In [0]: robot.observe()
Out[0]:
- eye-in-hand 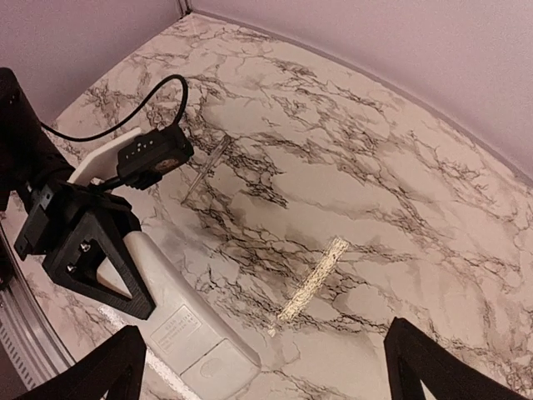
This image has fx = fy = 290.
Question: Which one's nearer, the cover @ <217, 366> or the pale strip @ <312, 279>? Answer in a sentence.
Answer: It's the cover.

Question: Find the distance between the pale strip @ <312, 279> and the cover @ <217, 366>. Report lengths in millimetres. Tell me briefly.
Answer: 210mm or so.

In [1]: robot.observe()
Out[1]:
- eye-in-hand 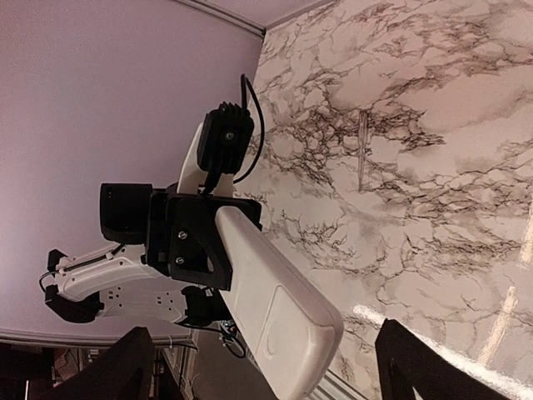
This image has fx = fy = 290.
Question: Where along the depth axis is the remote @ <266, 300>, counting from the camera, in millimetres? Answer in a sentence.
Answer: The camera is 130mm from the remote @ <266, 300>.

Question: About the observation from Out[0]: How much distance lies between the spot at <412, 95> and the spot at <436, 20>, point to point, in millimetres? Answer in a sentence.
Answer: The distance is about 164mm.

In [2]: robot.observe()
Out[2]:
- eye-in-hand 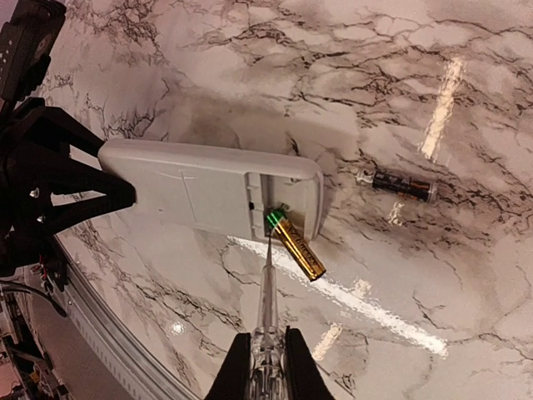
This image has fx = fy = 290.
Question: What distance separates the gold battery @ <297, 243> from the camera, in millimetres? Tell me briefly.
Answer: Roughly 145mm from the viewpoint.

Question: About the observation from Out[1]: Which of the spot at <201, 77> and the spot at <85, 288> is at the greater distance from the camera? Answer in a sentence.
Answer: My answer is the spot at <201, 77>.

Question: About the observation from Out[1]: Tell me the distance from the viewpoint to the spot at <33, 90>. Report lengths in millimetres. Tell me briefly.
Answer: Close to 528mm.

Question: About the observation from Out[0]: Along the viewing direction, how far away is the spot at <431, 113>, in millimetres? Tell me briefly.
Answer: Somewhere near 460mm.

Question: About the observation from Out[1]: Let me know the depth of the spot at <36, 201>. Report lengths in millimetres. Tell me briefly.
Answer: Looks like 582mm.

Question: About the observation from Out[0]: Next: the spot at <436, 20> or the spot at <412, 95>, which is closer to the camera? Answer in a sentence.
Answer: The spot at <436, 20> is in front.

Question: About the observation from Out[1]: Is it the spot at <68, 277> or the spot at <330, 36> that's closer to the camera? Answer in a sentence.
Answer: That would be the spot at <68, 277>.

